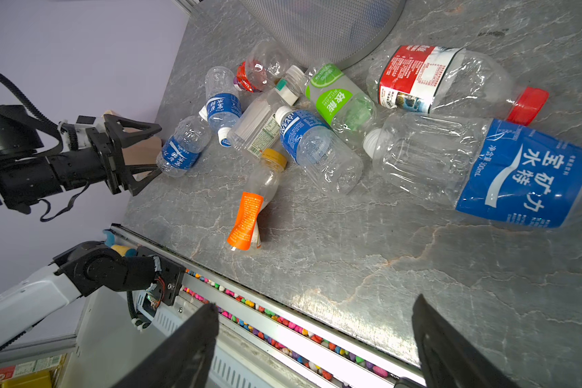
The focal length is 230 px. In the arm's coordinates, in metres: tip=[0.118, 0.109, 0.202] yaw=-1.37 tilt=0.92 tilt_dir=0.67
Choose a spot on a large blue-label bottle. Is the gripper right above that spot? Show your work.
Large blue-label bottle: pixel (496, 172)
Going straight down, the gripper lands at: (402, 284)
Gap right in the picture: about 0.098 m
Gap up in the picture: about 0.089 m
Picture right, in the arm's axes = (cos(yaw), sin(yaw)) = (cos(-1.37), sin(-1.37)) = (0.199, -0.980)
Picture up, in the arm's axes = (-sin(yaw), cos(yaw)) = (0.980, 0.199)
Move = gap right * picture right + gap up * picture up = 0.098 * (0.199, -0.980) + 0.089 * (0.980, 0.199) = (0.107, -0.078) m
Goal = tip + move = (0.118, 0.109) + (0.107, -0.078) = (0.225, 0.031) m
Distance to move = sqrt(0.107^2 + (-0.078)^2) = 0.132 m
Lined up (within 0.02 m)? 0.132 >= 0.02, so no
